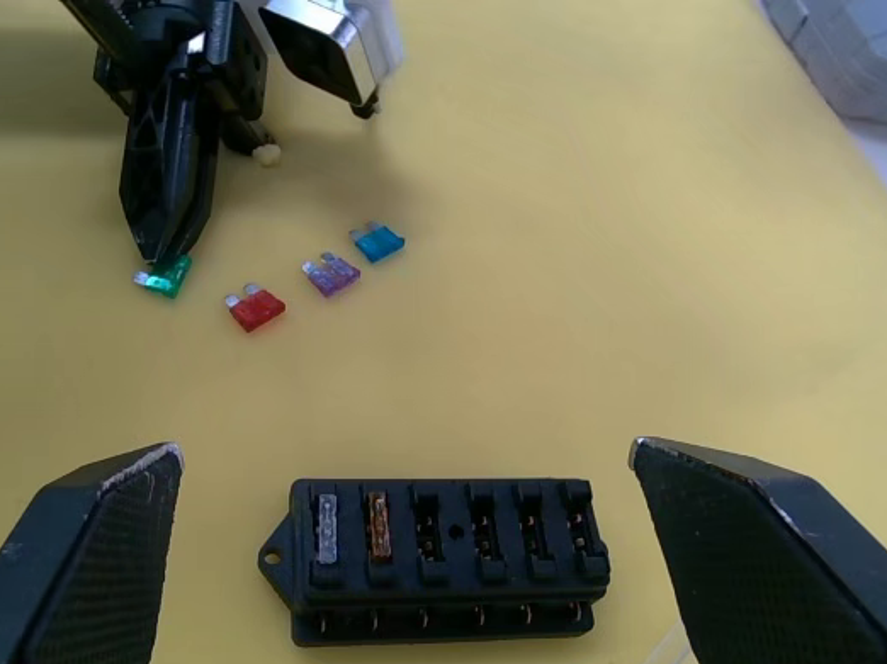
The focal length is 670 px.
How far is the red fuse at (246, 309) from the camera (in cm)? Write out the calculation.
True size ≈ 1.7 cm
Endpoints: (233, 317), (270, 296)
Size in the image = √((270 - 233)² + (317 - 296)²) = 43 px
Distance = focal length · true size / size in the image = 670 · 1.7 / 43 = 26.5 cm
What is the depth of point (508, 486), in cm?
20.6
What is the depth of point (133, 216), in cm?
26.2
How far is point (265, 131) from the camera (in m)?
0.297
